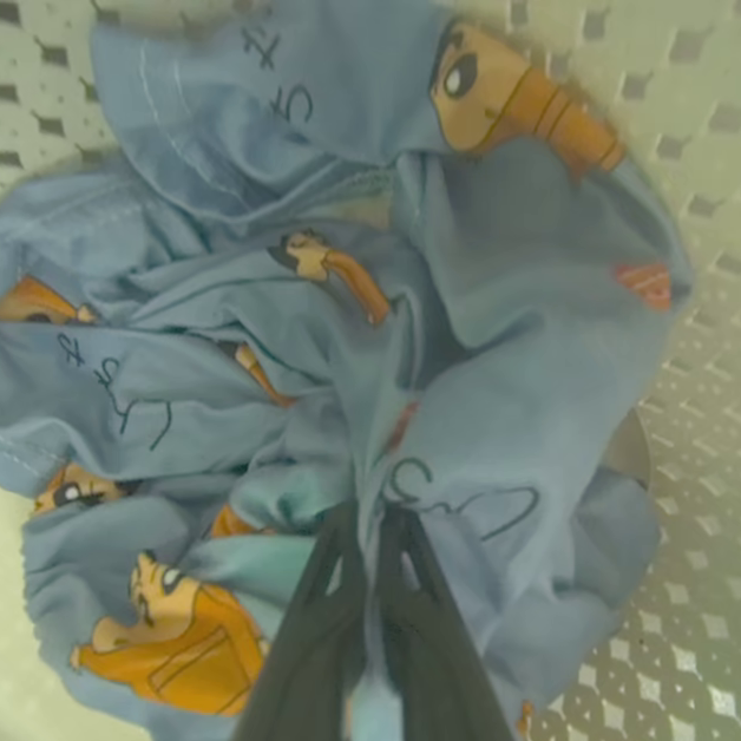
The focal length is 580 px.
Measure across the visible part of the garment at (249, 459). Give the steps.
True span ≈ 17.8 cm
Edge pixels: (67, 688), (551, 83)
Span in the image = √((551 - 67)² + (688 - 83)²) = 775 px
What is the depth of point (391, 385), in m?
0.109
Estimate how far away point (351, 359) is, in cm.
11.7
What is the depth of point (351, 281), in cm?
12.9
